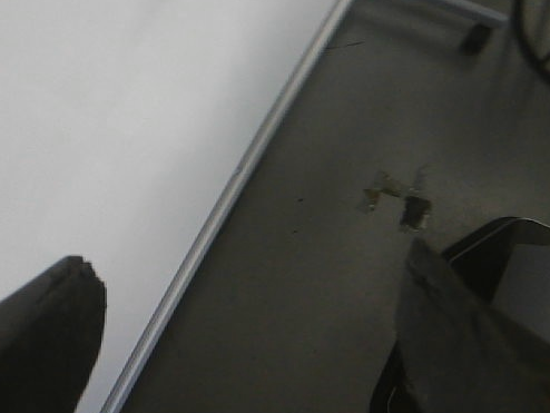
The camera is separated from point (527, 84) by 112.3 cm.
The picture puts point (52, 344) at a depth of 9.4 cm.
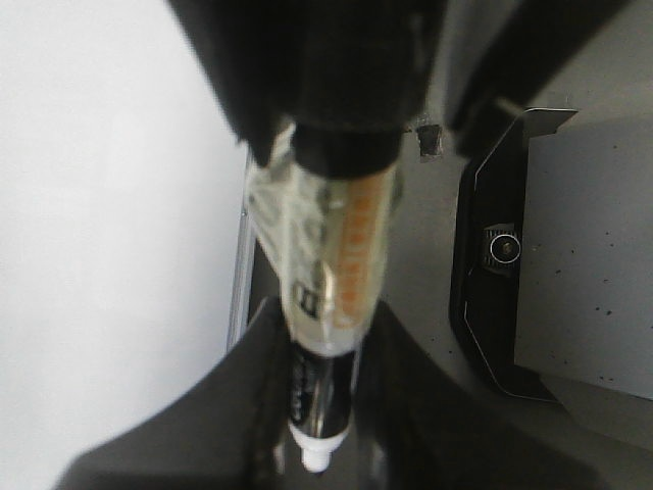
The camera is separated from point (405, 319) by 101.3 cm.
The picture puts point (334, 292) at a depth of 9.3 cm.
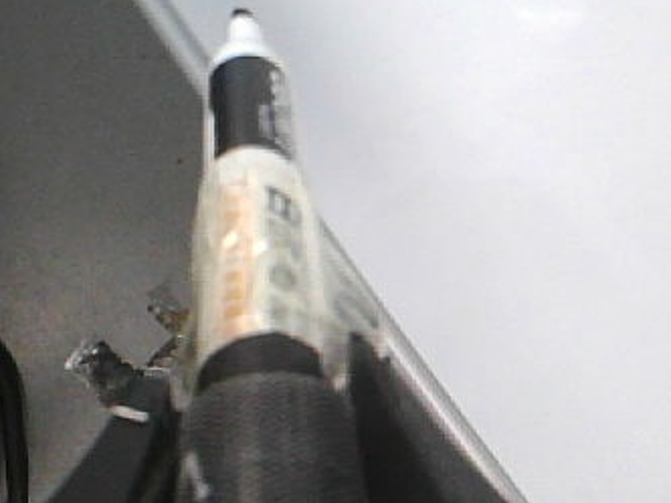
The camera is separated from point (243, 152) by 12.9 cm.
The picture puts point (277, 330) at a depth of 11.4 cm.
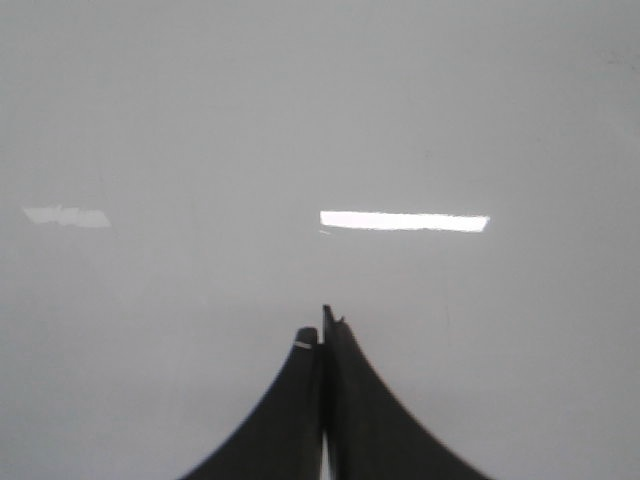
The camera is separated from point (484, 453) by 33.9 cm.
The picture puts point (221, 149) at a depth of 36.9 cm.
